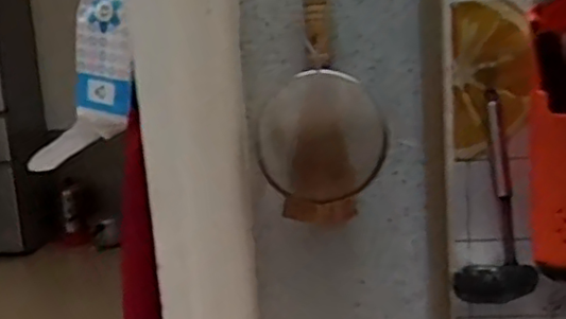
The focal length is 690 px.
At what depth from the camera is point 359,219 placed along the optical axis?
29.72 inches

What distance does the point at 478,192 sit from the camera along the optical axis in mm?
724

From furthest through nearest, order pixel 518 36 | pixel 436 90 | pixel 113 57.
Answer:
pixel 113 57
pixel 436 90
pixel 518 36

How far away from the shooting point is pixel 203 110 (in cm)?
69.0

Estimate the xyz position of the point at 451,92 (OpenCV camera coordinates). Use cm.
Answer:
(17.6, -7.0, 72.0)

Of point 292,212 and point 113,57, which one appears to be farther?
point 113,57

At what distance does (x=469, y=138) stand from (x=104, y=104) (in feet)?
1.480

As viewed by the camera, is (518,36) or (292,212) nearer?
(518,36)

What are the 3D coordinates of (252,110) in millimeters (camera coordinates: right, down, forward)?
(-34, -53, 751)

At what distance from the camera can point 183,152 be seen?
0.693 metres

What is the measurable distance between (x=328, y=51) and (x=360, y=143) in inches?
3.89

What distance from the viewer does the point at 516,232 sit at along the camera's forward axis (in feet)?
2.361

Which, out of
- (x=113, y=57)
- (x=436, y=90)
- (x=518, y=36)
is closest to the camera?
(x=518, y=36)

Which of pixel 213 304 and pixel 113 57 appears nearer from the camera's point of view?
pixel 213 304

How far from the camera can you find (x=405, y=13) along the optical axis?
2.316 ft

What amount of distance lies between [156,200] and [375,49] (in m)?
0.294

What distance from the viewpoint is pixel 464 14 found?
0.719 m

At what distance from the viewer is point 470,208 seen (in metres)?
0.738

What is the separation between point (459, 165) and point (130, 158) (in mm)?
385

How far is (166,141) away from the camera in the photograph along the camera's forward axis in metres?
0.710

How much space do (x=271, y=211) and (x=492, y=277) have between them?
240 millimetres

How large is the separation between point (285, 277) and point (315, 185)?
0.391 ft

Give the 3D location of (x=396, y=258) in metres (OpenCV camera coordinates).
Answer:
(0.126, 0.110, 0.766)
